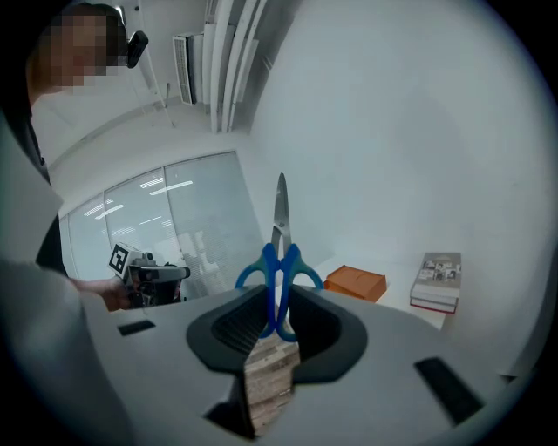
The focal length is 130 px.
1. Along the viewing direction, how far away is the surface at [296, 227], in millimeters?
1380 millimeters
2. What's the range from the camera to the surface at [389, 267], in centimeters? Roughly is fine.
56 centimeters
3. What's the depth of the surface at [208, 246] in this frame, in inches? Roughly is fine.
58 inches
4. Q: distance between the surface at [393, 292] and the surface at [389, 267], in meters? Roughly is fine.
0.21 meters
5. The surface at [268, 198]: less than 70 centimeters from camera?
No
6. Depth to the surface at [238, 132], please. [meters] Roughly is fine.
1.73 meters
